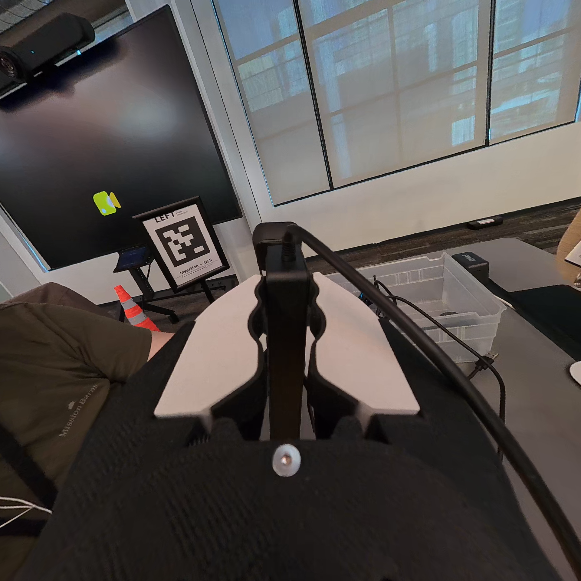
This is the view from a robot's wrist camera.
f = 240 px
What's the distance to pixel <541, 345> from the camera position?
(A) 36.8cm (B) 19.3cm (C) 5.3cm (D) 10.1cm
A
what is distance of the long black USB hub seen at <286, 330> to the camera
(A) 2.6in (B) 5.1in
B
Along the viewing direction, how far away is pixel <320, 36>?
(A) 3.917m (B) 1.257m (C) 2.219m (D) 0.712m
C
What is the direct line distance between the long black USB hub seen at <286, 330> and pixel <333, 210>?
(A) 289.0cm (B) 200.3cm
A
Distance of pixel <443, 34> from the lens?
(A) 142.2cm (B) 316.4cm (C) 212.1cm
C
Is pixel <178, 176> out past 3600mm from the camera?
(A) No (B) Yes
A
